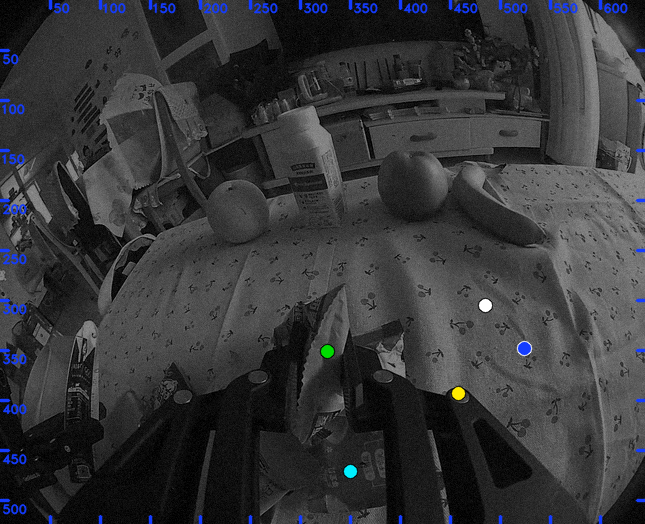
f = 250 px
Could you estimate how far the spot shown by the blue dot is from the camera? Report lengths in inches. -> 4.9 in.
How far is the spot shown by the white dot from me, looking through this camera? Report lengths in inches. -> 6.3 in, roughly.
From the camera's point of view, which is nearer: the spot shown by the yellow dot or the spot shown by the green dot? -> the spot shown by the yellow dot
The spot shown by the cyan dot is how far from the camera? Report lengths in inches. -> Somewhere near 3.7 in.
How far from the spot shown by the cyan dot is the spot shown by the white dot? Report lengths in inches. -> Looks like 5.8 in.
